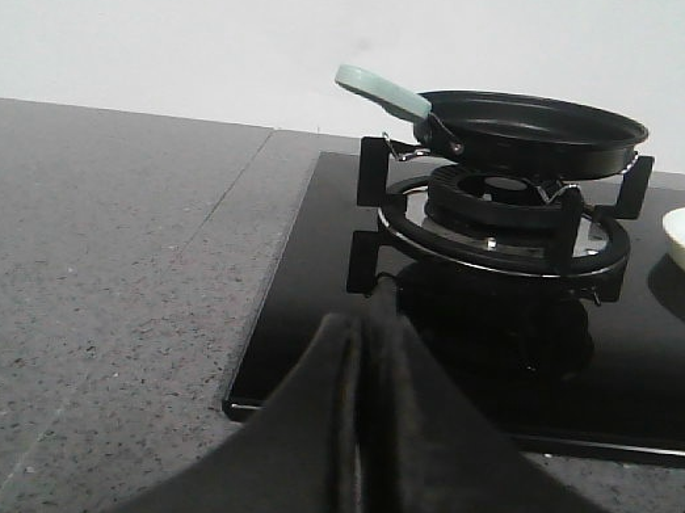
**Of point (404, 324) and point (620, 459), which one is farther from the camera?**
point (620, 459)

**Of point (344, 340) and point (280, 112), which one is farther from the camera?**
point (280, 112)

**Of point (173, 403) and point (507, 466), which one is farther from the camera?**
point (173, 403)

**Could you estimate how far point (41, 382) is from the camera, in mm? No need to be exact. Leave out the unit.**
271

